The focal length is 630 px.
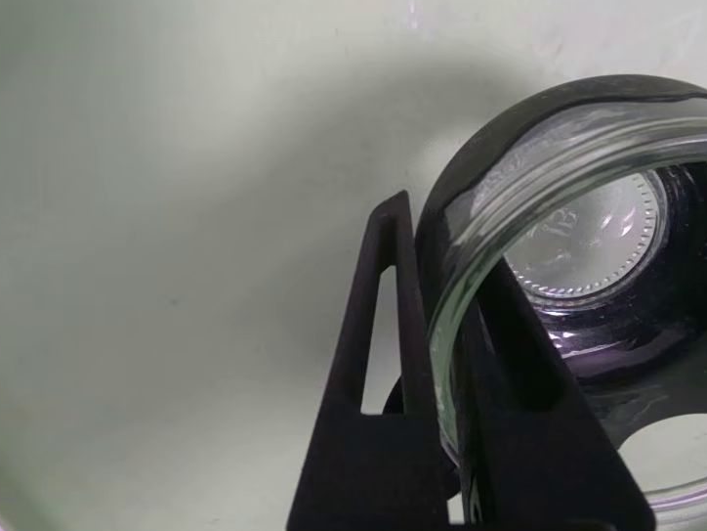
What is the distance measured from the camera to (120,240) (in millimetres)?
181

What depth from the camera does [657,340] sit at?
0.408ft

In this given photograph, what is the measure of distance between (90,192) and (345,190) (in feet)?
0.236

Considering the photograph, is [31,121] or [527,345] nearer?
[527,345]

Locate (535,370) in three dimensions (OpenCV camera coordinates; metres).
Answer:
(0.021, 0.012, 0.074)

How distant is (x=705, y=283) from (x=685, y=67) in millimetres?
68

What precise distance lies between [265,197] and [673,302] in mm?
105

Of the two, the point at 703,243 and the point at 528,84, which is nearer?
the point at 703,243

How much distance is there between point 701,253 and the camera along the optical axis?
0.121 m

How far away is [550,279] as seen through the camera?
5.19 inches

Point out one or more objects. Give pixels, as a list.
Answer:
- glass cup [688,475]

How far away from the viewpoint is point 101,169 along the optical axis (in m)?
0.176

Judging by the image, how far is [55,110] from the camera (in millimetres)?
173

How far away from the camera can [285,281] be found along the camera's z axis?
7.11 inches

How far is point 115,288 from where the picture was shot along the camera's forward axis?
0.185 meters

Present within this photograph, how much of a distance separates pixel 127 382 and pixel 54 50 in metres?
0.096

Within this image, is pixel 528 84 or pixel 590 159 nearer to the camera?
pixel 590 159

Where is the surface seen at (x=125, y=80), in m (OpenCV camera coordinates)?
(-0.061, -0.050, 0.170)
